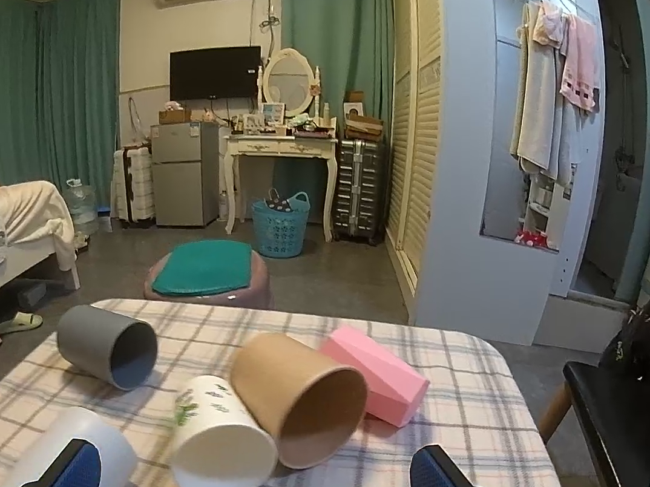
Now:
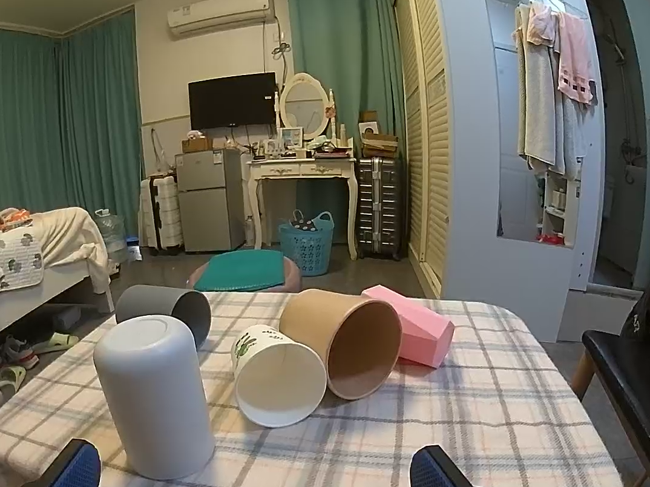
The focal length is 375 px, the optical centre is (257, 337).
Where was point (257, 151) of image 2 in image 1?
[236, 125]
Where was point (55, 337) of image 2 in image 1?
[18, 316]
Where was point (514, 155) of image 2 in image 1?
[505, 153]
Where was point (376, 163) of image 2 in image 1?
[358, 146]
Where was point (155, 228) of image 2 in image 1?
[127, 200]
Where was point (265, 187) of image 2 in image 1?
[242, 162]
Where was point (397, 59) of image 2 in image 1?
[390, 41]
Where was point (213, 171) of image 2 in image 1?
[189, 144]
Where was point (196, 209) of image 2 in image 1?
[170, 182]
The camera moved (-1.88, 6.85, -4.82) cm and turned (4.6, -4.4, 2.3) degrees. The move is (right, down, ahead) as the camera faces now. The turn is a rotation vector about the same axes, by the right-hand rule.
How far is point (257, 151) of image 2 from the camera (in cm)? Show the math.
In image 1: (236, 125)
Lens distortion: too large to triangulate
Depth by eye ≈ 262.4 cm
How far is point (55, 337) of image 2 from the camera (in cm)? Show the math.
In image 1: (18, 316)
Lens distortion: too large to triangulate
Depth by eye ≈ 154.8 cm
